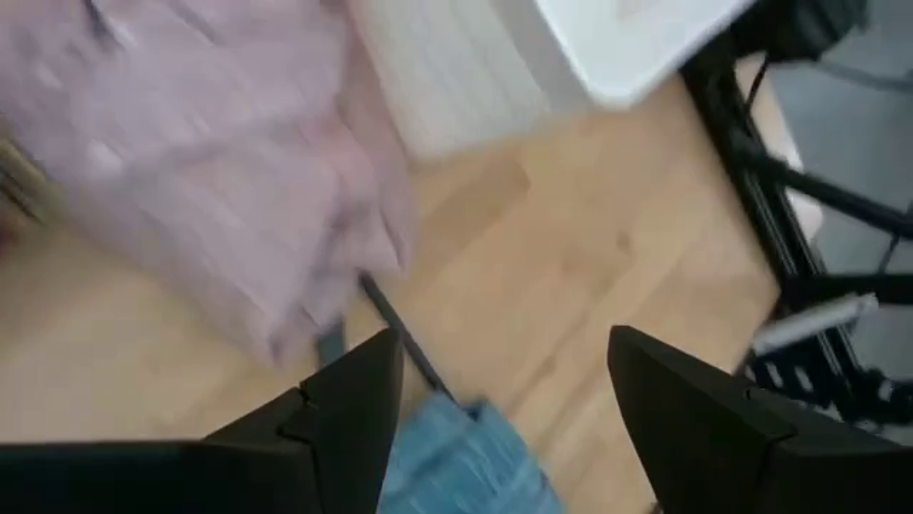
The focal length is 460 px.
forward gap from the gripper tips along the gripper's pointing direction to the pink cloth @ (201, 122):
13.7 centimetres
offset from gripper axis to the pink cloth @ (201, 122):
13.7 centimetres left; 4.3 centimetres up
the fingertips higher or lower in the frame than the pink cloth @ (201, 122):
lower
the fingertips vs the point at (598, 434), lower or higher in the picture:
higher
